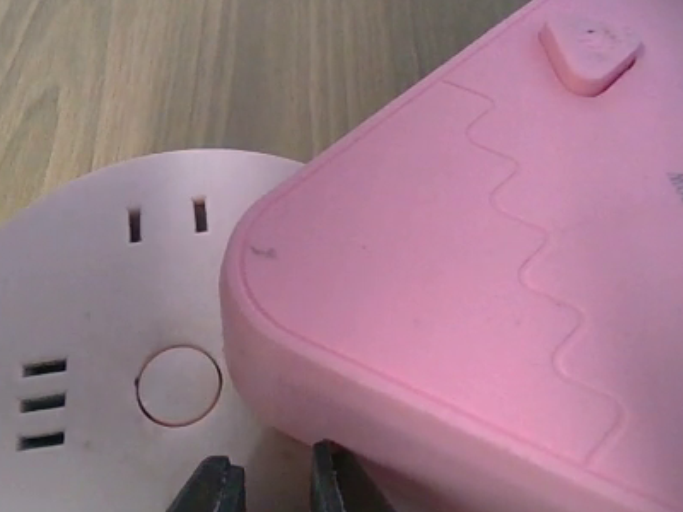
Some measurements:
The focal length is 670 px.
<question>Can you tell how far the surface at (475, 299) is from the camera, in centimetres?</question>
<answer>I'd say 9.0 cm.</answer>
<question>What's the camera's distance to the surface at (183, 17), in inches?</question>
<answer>8.2 in.</answer>
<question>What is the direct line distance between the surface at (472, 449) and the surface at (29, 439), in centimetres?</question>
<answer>Approximately 6.4 cm.</answer>
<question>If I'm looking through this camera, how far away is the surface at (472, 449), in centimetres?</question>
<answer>7.9 cm from the camera.</answer>
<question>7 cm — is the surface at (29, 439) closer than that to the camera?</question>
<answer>no</answer>
